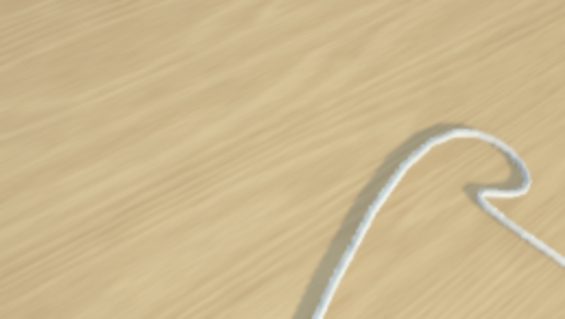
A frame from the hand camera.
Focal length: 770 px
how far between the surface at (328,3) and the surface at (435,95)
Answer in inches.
2.4 in

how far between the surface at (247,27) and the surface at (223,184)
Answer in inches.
2.8 in

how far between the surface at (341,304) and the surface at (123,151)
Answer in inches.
3.9 in

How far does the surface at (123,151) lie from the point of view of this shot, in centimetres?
27.6 cm

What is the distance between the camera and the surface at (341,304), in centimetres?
28.6 cm

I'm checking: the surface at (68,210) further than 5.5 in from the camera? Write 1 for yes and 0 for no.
1

